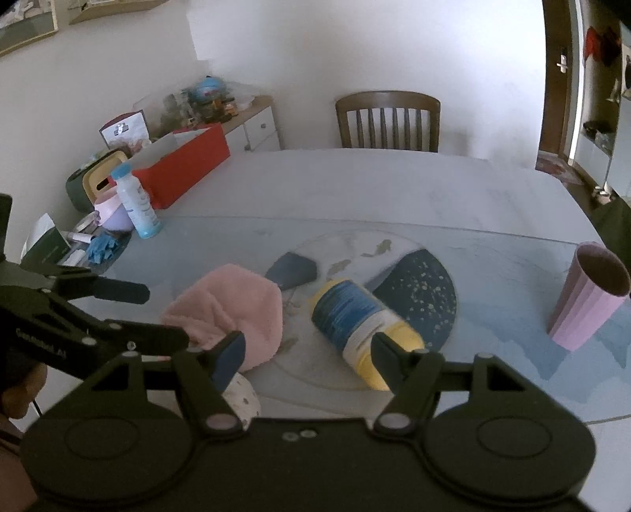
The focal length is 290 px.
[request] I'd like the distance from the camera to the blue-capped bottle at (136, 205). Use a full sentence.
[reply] The range from the camera to the blue-capped bottle at (136, 205) is 19.0 in.
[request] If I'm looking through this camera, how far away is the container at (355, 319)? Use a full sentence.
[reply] Looking through the camera, the container at (355, 319) is about 9.6 in away.
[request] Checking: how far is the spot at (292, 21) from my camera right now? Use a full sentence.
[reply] The camera is separated from the spot at (292, 21) by 36.8 in.
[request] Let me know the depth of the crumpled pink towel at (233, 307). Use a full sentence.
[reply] The crumpled pink towel at (233, 307) lies at roughly 11.5 in from the camera.
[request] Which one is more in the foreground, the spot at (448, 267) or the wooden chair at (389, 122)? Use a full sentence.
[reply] From the camera's viewpoint, the closer of the spot at (448, 267) and the wooden chair at (389, 122) is the spot at (448, 267).
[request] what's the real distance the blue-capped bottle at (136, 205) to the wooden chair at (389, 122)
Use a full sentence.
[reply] The distance of the blue-capped bottle at (136, 205) from the wooden chair at (389, 122) is about 44.1 in.
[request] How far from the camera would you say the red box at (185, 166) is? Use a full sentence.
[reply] The red box at (185, 166) lies at roughly 25.2 in from the camera.
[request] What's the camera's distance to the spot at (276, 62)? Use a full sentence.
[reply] The spot at (276, 62) appears at a camera distance of 43.2 in.
